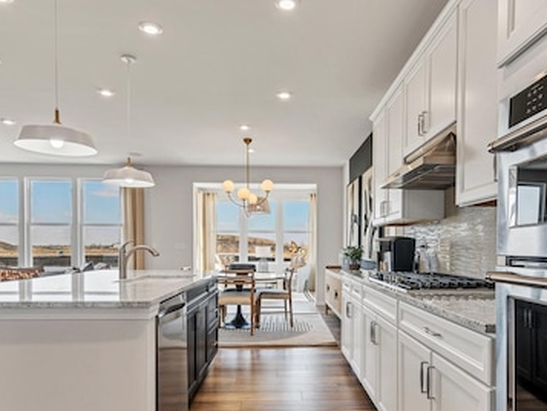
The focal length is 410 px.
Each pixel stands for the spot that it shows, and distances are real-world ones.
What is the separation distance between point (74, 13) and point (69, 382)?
2365 millimetres

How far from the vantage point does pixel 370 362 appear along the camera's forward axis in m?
2.72

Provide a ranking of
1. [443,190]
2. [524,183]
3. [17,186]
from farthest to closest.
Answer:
[17,186]
[443,190]
[524,183]

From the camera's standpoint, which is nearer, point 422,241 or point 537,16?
point 537,16

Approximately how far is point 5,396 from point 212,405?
57.6 inches

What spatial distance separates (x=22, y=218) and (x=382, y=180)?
23.7ft

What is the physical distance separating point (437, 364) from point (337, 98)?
3.32 m

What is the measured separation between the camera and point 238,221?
30.2ft

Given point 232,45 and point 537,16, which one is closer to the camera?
point 537,16

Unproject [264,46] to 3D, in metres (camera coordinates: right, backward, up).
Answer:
(-0.06, -3.32, 1.20)

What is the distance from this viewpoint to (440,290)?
201cm

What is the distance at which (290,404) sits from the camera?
9.40 ft

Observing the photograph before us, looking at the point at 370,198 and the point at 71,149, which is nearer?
the point at 71,149

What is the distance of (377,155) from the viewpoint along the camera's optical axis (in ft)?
12.0

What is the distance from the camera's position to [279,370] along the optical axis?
3.67m

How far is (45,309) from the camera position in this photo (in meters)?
1.81

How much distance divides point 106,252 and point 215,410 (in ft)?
19.5

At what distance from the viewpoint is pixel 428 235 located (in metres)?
3.35

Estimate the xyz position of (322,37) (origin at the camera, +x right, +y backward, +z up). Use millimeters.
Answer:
(373, -3152, 1210)

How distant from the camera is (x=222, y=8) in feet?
9.28

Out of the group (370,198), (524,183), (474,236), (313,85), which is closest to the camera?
(524,183)

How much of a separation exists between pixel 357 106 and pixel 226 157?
3.14 m

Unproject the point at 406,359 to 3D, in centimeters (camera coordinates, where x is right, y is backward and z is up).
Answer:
(68, -196, -78)
